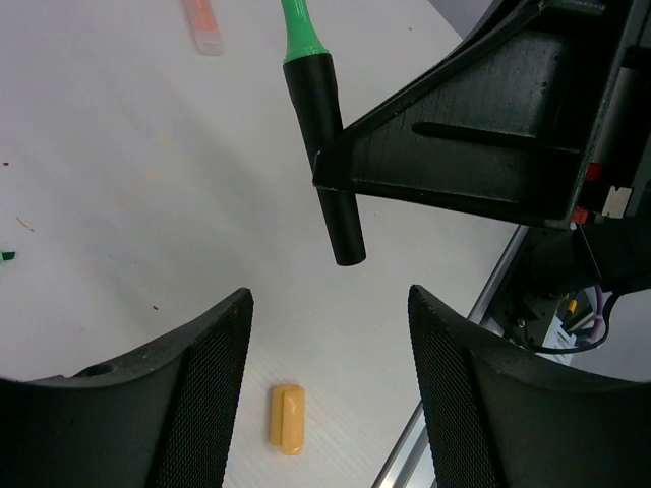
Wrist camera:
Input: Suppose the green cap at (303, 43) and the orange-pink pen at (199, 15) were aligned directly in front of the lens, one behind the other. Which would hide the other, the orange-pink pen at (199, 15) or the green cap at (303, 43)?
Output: the green cap
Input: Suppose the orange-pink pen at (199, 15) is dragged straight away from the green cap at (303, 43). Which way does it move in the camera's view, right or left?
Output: left
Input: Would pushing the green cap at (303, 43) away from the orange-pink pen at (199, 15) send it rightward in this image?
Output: yes
